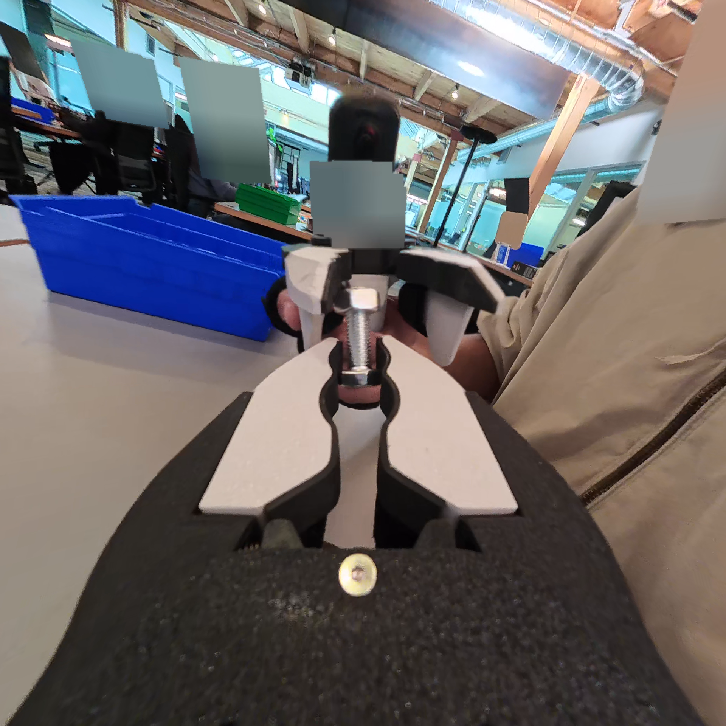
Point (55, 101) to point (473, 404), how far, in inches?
Approximately 177.5 inches.
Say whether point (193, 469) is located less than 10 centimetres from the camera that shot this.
yes
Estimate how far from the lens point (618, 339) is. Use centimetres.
26.4 centimetres, roughly.
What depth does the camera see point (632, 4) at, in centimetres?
Roughly 263.2 centimetres from the viewpoint.
